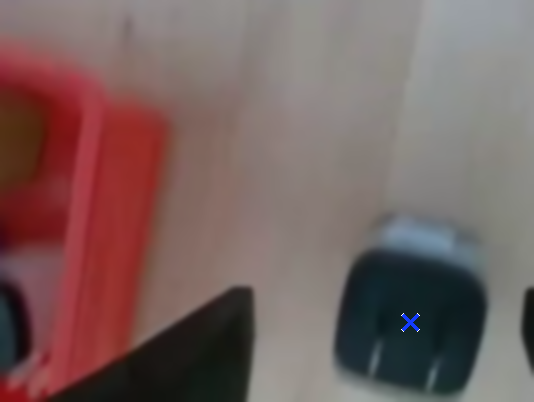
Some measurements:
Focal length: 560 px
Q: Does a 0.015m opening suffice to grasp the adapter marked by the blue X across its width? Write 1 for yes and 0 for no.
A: 0
